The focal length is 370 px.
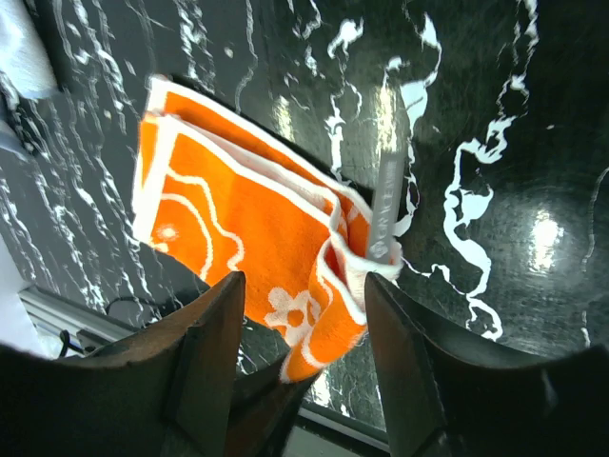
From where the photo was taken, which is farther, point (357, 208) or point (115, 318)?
point (115, 318)

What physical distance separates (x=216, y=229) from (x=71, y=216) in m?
0.265

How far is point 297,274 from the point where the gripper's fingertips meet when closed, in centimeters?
10.8

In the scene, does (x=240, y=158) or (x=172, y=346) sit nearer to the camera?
(x=172, y=346)

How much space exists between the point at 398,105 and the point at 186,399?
16.8cm

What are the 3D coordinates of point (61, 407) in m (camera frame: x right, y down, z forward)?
(-0.030, 0.021, 0.044)

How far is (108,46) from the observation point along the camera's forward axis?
28.8 cm

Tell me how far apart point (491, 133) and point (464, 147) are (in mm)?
13

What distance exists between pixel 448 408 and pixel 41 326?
32.38 inches

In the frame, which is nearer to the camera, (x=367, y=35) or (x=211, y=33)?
(x=367, y=35)

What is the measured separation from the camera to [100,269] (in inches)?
18.02

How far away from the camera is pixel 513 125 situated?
0.168 m

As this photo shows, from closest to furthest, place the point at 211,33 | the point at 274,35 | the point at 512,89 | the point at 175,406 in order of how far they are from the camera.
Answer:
the point at 175,406
the point at 512,89
the point at 274,35
the point at 211,33

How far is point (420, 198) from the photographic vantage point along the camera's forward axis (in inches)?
8.09

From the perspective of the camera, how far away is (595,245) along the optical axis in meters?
0.170

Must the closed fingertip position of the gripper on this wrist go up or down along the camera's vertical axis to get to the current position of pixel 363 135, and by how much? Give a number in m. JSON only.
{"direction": "up", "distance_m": 0.073}

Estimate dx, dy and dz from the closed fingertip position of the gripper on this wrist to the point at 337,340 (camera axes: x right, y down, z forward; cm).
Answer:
(1.7, 3.7, 4.5)

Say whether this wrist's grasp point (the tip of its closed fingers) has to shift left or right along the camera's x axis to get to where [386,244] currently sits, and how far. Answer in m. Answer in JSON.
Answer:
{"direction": "right", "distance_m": 0.042}

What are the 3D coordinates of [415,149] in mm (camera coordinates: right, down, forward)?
(56, -43, 196)

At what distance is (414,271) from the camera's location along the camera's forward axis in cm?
22.6

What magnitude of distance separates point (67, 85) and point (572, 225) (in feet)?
1.328

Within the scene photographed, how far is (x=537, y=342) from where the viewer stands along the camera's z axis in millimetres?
203

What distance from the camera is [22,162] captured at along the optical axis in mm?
453

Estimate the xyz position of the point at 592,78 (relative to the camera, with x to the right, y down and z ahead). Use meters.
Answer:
(0.114, -0.062, 0.147)

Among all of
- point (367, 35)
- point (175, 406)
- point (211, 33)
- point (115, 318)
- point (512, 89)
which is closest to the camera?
point (175, 406)

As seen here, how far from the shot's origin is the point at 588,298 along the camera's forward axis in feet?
0.592

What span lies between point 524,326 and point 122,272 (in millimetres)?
405
